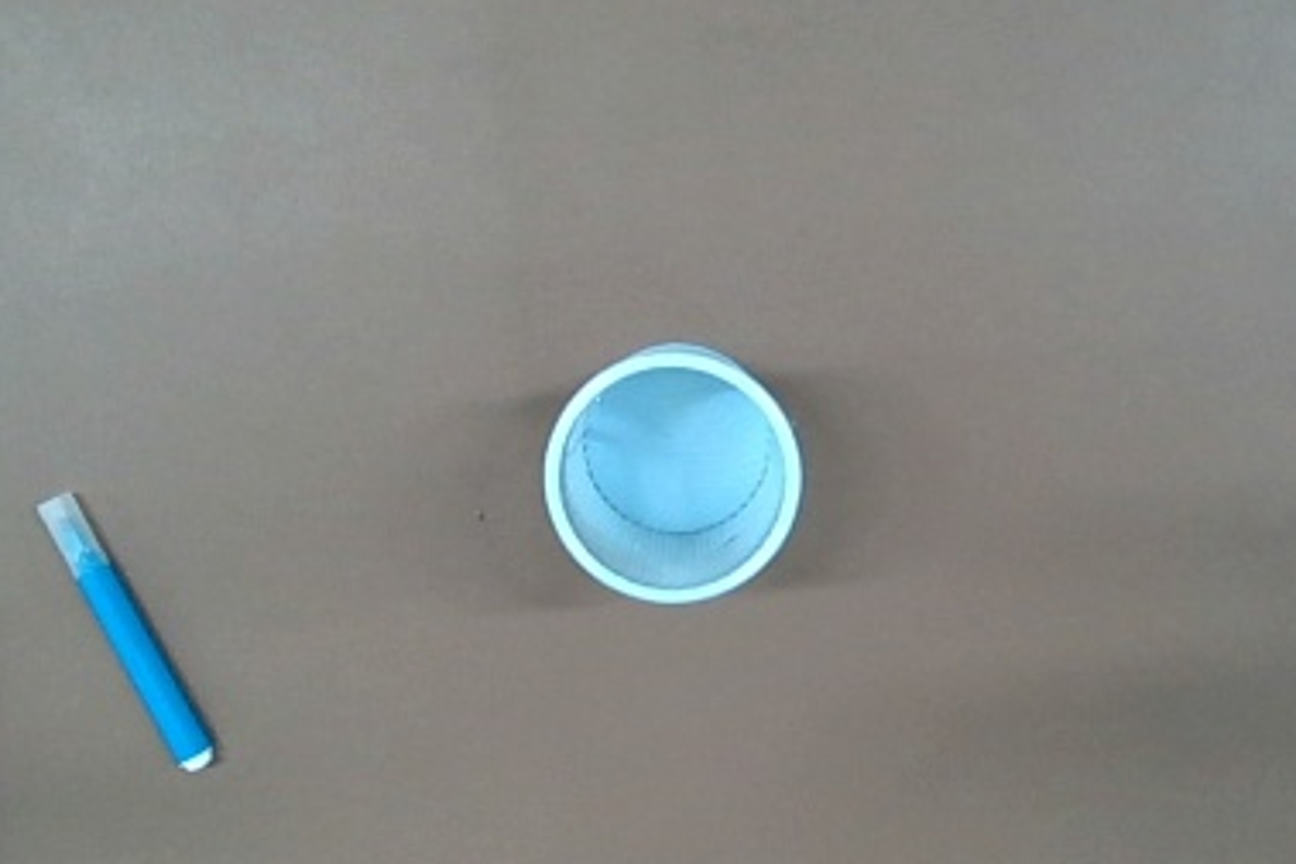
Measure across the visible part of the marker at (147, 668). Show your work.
True span ~ 13.4 cm
Endpoints: (53, 498), (202, 767)
Span in the image = sqrt((202 - 53)**2 + (767 - 498)**2) = 308 px
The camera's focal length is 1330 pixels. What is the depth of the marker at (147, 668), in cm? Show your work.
Depth = focal length * true span / span in the image = 1330 * 13.4 / 308 = 57.9 cm
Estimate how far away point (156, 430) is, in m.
0.565
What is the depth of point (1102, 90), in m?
0.534
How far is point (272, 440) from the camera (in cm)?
56.5
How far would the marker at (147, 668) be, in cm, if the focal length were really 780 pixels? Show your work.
Depth = focal length * true span / span in the image = 780 * 13.4 / 308 = 33.9 cm
